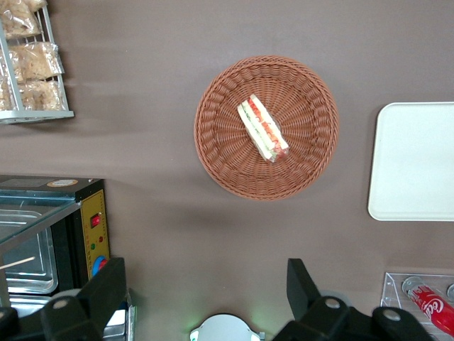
[request] Which is the more faraway one, the cream tray at pixel <414, 163> or the sandwich at pixel <262, 128>?
[reply] The cream tray, it's more distant.
[request] Could you tell me whether the round reddish-brown basket at pixel <219, 156> would fit into a gap 500 millimeters wide?
[reply] yes
[request] How far away does the round reddish-brown basket at pixel <219, 156> sit from the point where this was shot?
[reply] About 620 millimeters.
